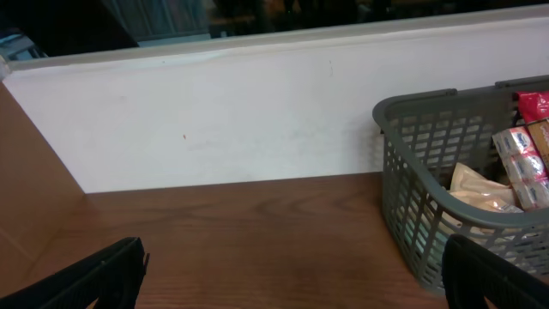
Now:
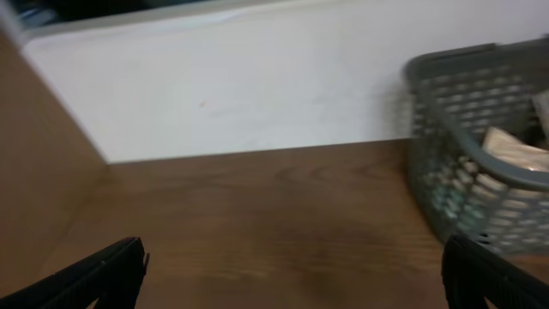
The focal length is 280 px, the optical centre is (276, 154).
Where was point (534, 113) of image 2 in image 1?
[495, 151]
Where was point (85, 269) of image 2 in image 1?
on the gripper
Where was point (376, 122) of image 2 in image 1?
[352, 156]
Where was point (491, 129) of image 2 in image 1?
[458, 164]
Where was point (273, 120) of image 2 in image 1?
[253, 153]
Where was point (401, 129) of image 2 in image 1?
[376, 162]
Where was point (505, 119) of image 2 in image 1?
[470, 156]
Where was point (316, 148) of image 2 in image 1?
[296, 180]
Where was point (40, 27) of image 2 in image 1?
[22, 60]
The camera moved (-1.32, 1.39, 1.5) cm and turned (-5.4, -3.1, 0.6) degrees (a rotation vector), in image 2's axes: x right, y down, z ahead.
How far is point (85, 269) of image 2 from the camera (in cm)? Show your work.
Match in image 1: it moves with the camera, so can't triangulate
Estimated depth ≈ 7.0 cm
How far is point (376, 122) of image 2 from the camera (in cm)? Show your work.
Match in image 1: (352, 156)
Lens distortion: small
With the camera's turn undone = (352, 156) rotated by (5.4, 3.1, -0.6) degrees = (369, 128)
Parallax in x = 369 − 376 = -7 px, too small to triangulate
Estimated depth ≈ 69.7 cm
